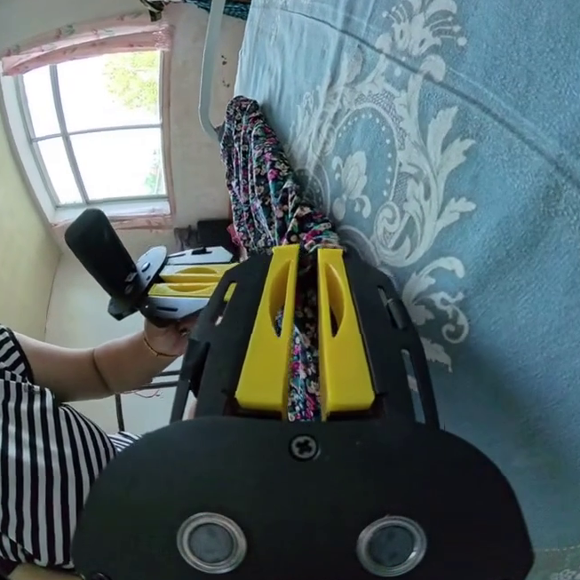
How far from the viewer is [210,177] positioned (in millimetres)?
2548

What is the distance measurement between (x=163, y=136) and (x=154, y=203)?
1.07 meters

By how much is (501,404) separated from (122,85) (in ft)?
9.15

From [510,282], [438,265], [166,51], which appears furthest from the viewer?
[166,51]

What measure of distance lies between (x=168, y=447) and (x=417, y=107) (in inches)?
6.29

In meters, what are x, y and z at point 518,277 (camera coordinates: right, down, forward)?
(0.084, -0.002, 0.068)

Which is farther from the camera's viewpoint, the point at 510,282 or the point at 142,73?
the point at 142,73

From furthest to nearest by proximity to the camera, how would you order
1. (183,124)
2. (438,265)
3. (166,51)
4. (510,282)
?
(183,124) → (166,51) → (438,265) → (510,282)

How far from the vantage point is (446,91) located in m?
0.07

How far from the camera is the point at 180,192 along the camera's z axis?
8.572 feet

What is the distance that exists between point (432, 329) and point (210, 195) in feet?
10.18

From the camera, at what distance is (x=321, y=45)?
146 millimetres

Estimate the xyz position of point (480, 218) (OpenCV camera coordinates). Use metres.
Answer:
(0.076, -0.026, 0.079)

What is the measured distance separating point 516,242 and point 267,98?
0.35 m

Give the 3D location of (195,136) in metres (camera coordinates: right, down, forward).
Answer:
(-0.949, -1.476, 2.045)

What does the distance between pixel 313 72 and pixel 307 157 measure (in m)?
0.08

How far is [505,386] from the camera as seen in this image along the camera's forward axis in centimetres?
7.6

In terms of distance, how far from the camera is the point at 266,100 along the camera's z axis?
286mm

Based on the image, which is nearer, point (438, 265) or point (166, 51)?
point (438, 265)

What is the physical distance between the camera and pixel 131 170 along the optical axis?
2.29 meters

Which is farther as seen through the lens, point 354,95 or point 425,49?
point 354,95

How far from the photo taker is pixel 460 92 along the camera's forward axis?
6.8 centimetres

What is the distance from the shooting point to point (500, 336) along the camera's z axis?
78 millimetres
